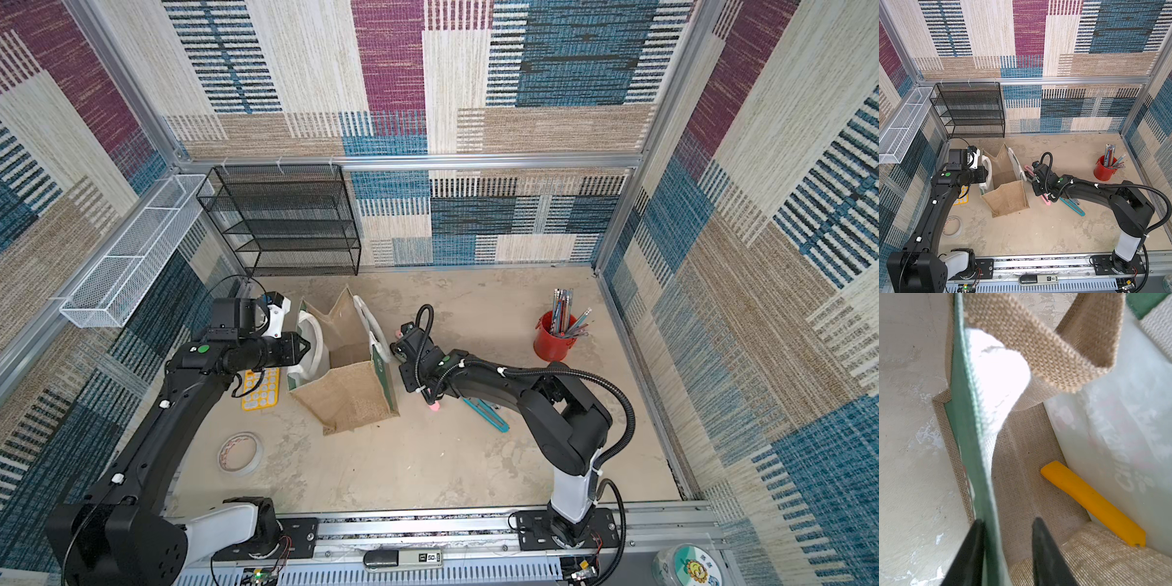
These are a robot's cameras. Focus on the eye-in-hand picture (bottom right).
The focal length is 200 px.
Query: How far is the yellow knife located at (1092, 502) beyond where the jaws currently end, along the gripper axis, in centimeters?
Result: 11.6
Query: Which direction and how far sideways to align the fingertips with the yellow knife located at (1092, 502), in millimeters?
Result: right 105
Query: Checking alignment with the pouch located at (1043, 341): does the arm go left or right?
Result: right
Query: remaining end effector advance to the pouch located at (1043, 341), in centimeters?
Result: 2.2
